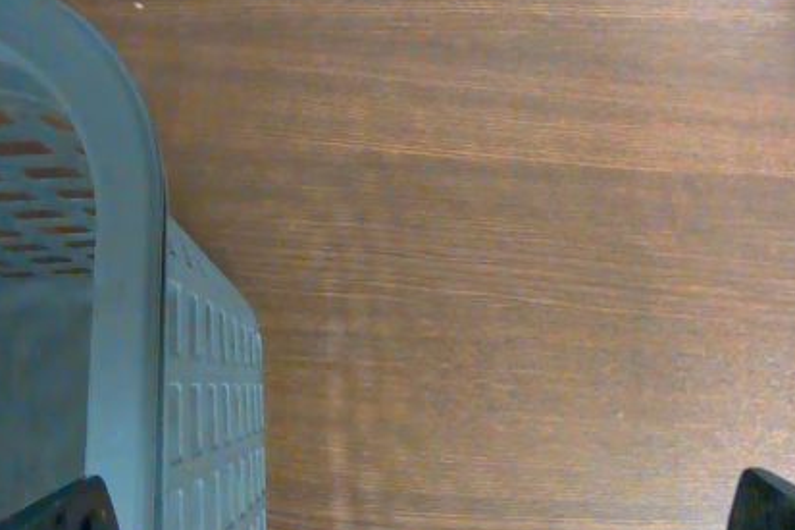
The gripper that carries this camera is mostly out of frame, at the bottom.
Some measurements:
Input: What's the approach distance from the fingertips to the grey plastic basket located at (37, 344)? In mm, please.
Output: The grey plastic basket located at (37, 344) is 296 mm ahead.
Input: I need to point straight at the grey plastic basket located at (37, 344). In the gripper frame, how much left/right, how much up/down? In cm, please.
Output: To center the grey plastic basket located at (37, 344) on the tool axis, the gripper moves 27.0 cm left and 15.2 cm down.
